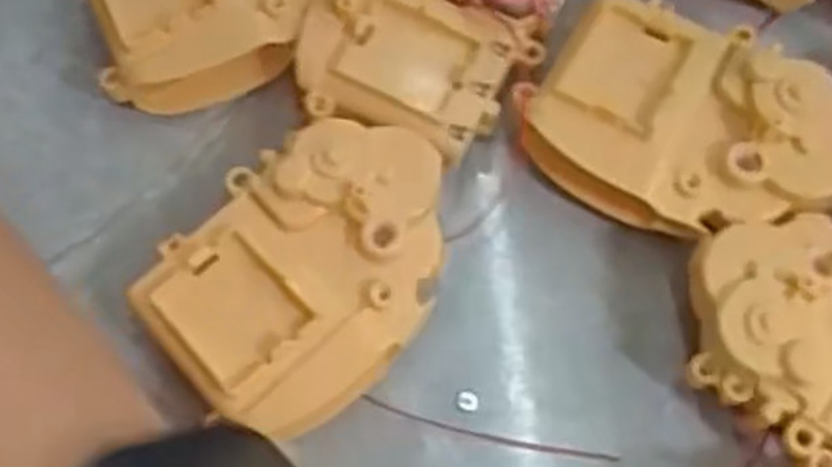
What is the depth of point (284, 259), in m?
0.303
